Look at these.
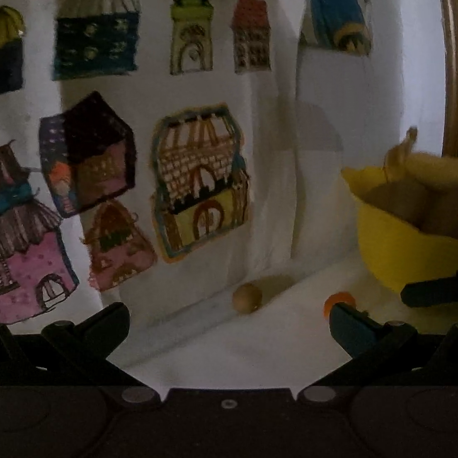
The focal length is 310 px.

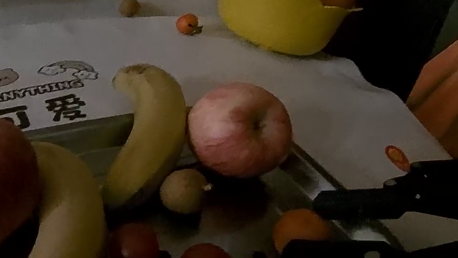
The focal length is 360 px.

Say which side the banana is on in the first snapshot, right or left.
right
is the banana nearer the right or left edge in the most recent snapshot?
left
